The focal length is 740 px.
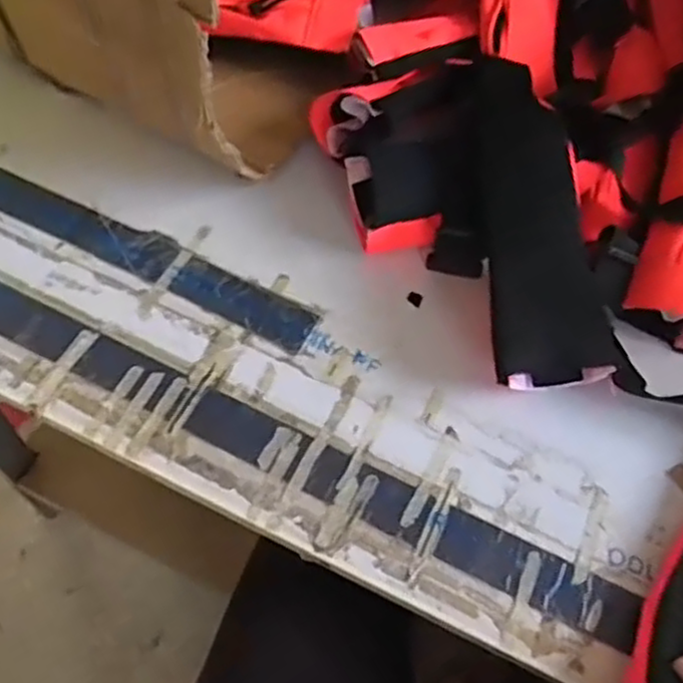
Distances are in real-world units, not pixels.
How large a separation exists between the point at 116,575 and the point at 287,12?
89.6cm

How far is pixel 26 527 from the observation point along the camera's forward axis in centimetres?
121.1

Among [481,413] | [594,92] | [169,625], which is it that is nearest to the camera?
[481,413]

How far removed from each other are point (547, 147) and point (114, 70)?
33.8 cm

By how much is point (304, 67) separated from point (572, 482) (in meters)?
0.416

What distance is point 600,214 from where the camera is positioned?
62.2 centimetres

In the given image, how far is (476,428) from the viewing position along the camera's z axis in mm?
551

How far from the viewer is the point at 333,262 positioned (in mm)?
614

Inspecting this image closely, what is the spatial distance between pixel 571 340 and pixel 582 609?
18.7 centimetres

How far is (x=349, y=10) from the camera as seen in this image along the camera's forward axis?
0.649m

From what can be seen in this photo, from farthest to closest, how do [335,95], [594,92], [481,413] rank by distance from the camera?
[594,92], [335,95], [481,413]

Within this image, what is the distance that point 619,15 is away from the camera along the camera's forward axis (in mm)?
657

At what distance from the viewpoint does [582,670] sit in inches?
18.70

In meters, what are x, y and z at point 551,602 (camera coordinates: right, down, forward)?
(0.140, 0.173, 0.495)

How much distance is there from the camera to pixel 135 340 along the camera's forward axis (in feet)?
1.892

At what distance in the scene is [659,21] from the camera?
2.159 feet

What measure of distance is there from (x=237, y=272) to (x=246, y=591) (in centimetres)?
25.0

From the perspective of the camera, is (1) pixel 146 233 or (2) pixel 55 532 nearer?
(1) pixel 146 233

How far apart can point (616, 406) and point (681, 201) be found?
0.628 feet

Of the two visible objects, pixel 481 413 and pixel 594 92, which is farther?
pixel 594 92

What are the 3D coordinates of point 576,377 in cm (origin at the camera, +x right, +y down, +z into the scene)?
(17.5, 2.7, 54.8)

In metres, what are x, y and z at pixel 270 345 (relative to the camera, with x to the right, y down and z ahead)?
(-0.055, 0.003, 0.580)
